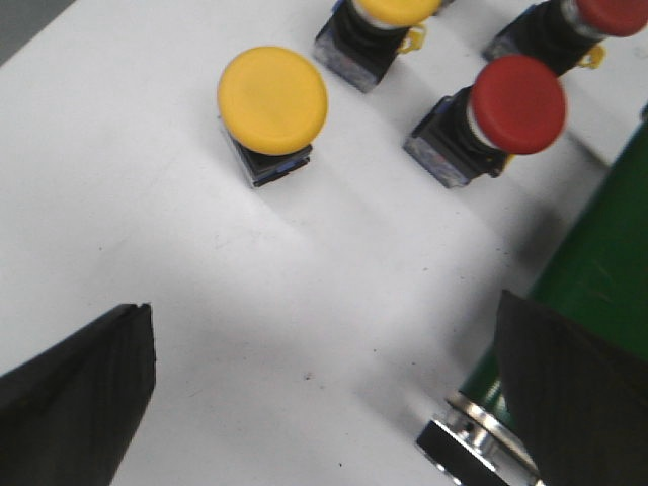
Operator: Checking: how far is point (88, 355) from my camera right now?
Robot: ~77 mm
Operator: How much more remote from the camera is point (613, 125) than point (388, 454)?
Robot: ~42 mm
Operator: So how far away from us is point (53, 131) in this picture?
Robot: ~226 mm
